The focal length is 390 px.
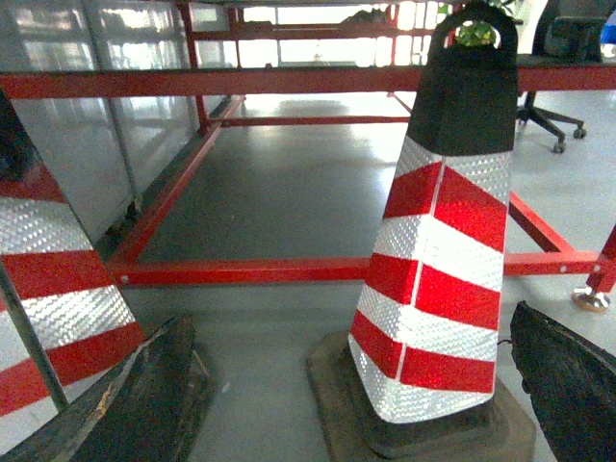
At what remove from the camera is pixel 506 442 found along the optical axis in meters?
0.660

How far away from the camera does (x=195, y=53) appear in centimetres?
187.0

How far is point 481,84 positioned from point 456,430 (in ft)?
1.795

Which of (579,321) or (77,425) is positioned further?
(579,321)

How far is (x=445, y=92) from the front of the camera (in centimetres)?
43.4

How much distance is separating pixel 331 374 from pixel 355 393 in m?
0.072

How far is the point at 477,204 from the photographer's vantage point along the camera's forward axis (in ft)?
1.577

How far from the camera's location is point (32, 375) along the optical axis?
48.3 centimetres

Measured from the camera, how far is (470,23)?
0.432 m

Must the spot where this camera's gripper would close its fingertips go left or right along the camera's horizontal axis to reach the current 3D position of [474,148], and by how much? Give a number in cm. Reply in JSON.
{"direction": "right", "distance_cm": 17.5}

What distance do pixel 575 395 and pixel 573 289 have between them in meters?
1.157

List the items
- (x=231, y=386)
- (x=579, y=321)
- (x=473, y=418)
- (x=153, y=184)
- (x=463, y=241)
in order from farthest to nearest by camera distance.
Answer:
(x=153, y=184) → (x=579, y=321) → (x=231, y=386) → (x=473, y=418) → (x=463, y=241)

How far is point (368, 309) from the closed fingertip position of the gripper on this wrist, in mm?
569

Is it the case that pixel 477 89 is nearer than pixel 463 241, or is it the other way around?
pixel 477 89

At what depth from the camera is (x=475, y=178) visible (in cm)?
46.6

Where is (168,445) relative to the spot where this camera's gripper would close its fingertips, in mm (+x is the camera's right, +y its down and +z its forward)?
(-43, 25, -12)

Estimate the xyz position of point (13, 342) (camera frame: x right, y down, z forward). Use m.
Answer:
(-0.363, 0.123, 0.463)

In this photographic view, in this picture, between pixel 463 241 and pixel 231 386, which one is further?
pixel 231 386

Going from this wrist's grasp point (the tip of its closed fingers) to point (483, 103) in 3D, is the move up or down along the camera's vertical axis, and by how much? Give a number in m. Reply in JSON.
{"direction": "up", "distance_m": 0.176}

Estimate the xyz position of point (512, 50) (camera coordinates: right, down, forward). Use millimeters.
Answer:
(215, -210, 426)

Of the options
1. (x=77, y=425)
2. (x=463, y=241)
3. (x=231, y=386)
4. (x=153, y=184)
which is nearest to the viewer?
(x=77, y=425)

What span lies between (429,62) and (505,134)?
126 millimetres

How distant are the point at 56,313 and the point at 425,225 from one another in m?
0.480

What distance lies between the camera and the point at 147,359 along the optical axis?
0.080m

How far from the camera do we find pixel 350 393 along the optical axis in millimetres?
739

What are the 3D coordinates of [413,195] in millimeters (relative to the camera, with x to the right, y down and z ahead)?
(124, -57, 503)

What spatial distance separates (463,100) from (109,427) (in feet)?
1.489
